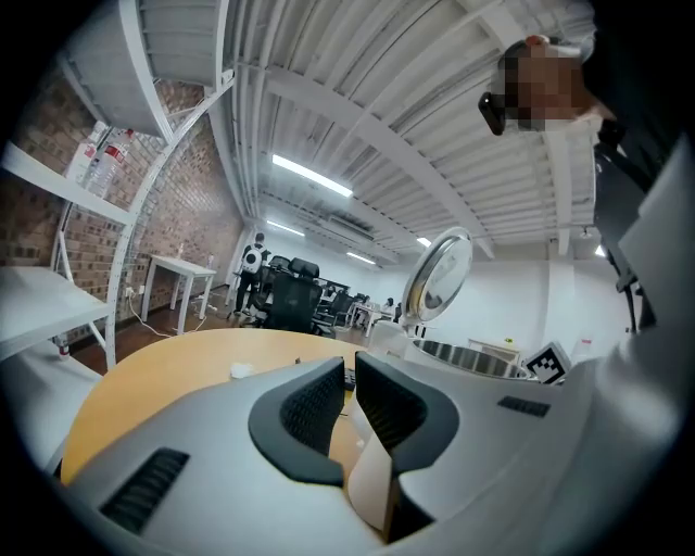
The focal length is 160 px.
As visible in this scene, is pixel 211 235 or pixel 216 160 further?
pixel 211 235

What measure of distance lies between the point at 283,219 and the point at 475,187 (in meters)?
4.406

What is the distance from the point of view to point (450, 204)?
2.087 meters

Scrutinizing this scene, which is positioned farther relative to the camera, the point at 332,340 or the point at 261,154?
the point at 261,154

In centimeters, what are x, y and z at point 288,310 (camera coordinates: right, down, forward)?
(-59.8, 33.2, 153.9)

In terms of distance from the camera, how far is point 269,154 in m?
2.285

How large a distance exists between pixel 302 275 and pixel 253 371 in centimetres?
143.4

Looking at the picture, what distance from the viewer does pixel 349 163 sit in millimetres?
2231

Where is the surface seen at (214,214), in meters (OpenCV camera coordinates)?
(-2.454, -1.130, 2.390)

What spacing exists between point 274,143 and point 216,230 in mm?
2066

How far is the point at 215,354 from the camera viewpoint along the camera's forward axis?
323 mm

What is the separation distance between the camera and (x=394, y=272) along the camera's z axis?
5.212 metres

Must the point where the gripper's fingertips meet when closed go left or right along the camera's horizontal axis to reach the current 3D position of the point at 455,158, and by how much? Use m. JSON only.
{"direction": "right", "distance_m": 1.314}

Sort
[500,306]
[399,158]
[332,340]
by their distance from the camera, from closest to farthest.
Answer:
[332,340]
[399,158]
[500,306]

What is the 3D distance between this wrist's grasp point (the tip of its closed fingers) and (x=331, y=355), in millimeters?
539

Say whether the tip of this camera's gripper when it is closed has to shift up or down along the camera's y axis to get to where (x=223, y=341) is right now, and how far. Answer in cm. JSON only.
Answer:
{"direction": "down", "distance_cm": 14.1}

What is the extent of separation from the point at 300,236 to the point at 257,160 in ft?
7.795

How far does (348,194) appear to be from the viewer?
2131mm

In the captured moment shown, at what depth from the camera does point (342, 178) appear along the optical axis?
2625mm

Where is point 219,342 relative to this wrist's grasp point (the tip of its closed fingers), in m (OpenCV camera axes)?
(-0.384, 0.140, 0.275)

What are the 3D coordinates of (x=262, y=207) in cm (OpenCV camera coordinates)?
(-238.5, -188.1, 400.6)

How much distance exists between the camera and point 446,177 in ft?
6.315

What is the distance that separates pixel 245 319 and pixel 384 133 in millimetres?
3419

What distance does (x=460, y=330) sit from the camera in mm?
3371

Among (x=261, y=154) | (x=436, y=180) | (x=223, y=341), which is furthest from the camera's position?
(x=261, y=154)

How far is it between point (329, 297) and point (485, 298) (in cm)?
383.8

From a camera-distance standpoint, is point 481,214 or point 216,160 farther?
point 481,214
